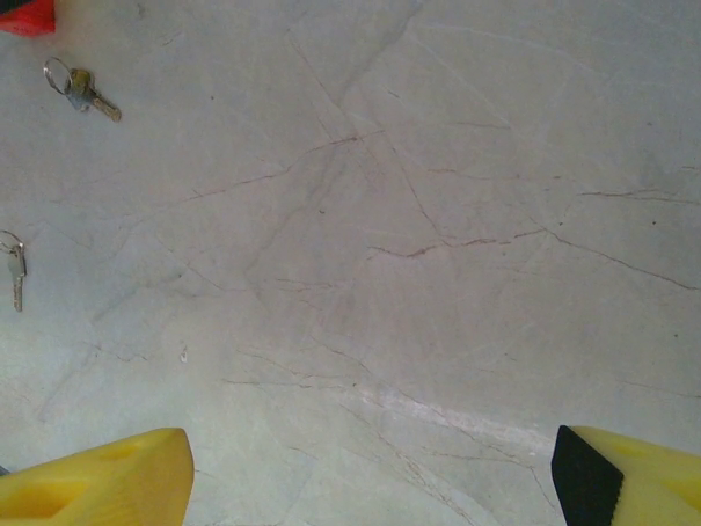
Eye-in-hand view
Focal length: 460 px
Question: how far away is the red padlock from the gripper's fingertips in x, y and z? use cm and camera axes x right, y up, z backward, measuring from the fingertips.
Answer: (-20.2, 19.1, -17.9)

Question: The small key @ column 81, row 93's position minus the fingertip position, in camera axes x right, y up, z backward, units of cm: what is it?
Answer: (-17.4, 14.8, -18.1)

